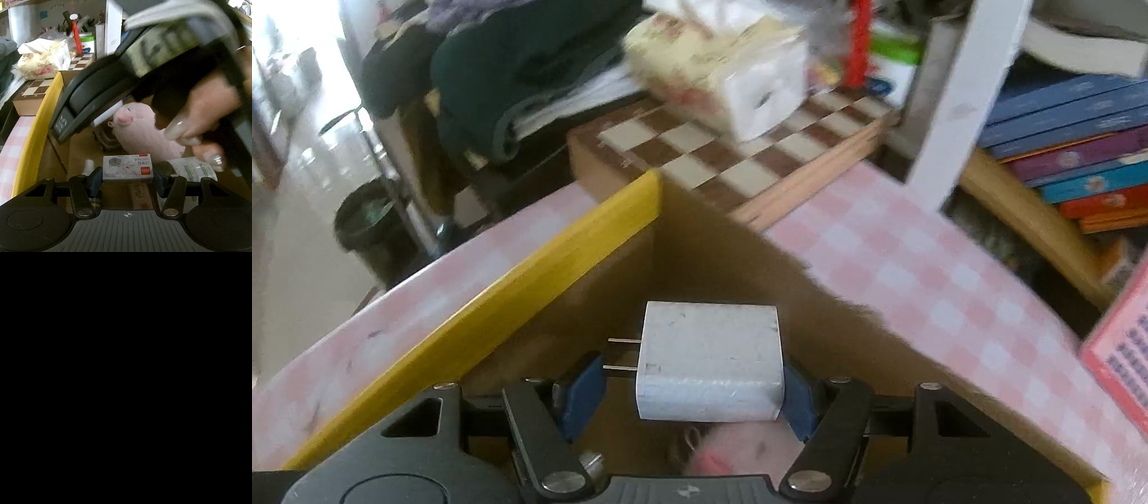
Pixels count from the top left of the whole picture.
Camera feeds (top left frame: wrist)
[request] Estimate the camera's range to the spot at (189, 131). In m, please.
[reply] 0.073
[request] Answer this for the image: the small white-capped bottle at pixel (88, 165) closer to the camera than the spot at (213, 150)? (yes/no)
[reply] no
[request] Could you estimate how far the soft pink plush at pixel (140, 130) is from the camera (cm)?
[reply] 17.3
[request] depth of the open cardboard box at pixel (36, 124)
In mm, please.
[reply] 113
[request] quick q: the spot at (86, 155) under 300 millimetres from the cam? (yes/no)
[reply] yes
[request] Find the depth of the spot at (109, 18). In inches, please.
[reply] 13.3
